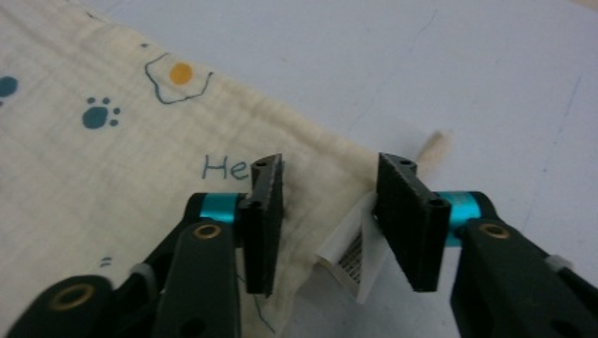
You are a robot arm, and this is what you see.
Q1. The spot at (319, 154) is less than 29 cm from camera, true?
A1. yes

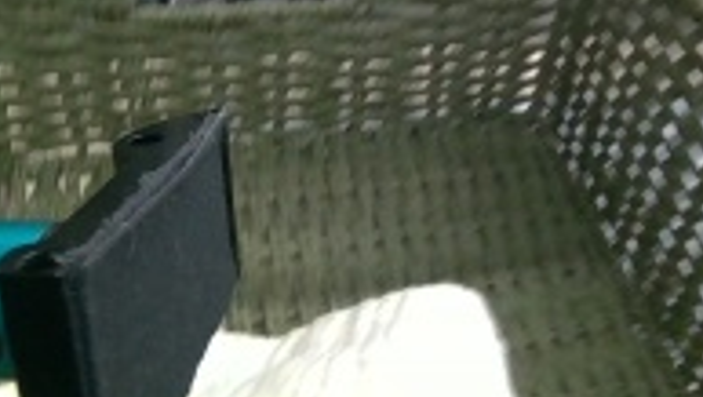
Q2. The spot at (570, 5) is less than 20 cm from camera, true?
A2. no

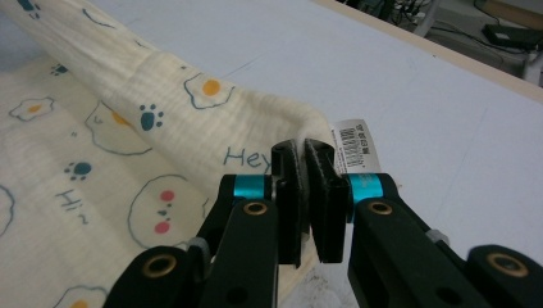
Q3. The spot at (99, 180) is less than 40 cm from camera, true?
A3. yes

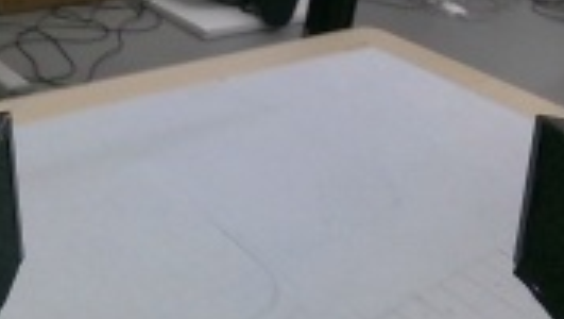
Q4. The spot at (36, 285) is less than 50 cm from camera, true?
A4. yes

